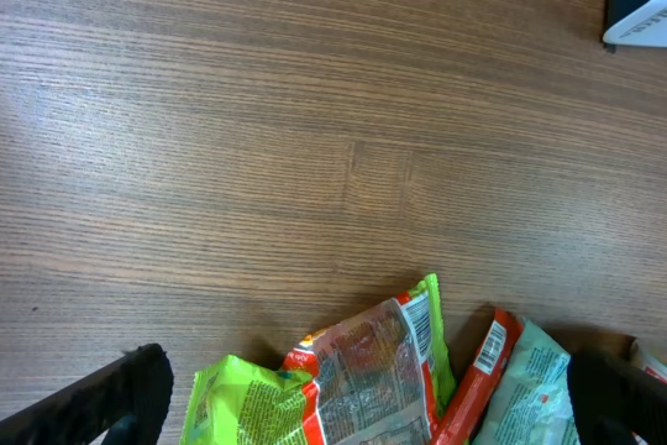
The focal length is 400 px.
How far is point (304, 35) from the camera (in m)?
0.224
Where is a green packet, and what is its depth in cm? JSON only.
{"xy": [361, 388], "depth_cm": 21.9}
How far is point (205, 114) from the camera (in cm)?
22.0
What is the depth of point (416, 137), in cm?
24.5
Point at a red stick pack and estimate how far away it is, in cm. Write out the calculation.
Position in the image: (484, 372)
Edge pixels: (465, 376), (493, 389)
Apparent size = √((493 − 465)² + (389 − 376)²) = 31 px
Physical size ≈ 2.0 cm
Depth = focal length × physical size / apparent size = 400 × 2.0 / 31 = 25.8 cm
